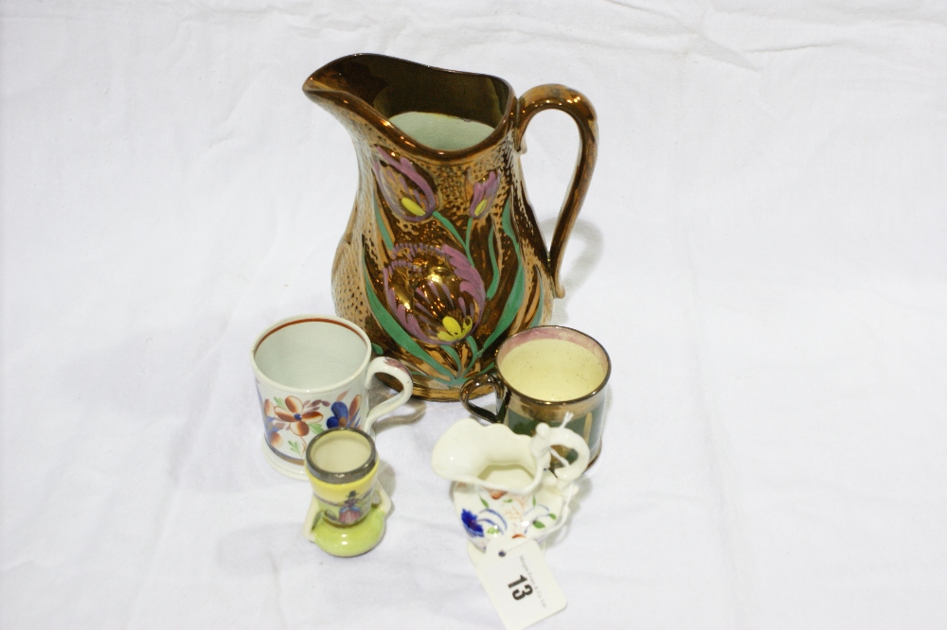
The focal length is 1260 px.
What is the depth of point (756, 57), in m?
0.901
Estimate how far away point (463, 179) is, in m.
0.680
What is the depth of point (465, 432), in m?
0.674
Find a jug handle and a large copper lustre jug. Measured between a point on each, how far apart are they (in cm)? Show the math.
Jug handle: at (582, 165), depth ≈ 73.0 cm
Large copper lustre jug: at (445, 213), depth ≈ 69.4 cm
Gap in the image plane ≈ 8.5 cm
Depth gap = 73.0 - 69.4 = 3.6 cm
Total distance = sqrt(gap in the image plane^2 + depth gap^2) = sqrt(8.5^2 + 3.6^2) = 9.2 cm
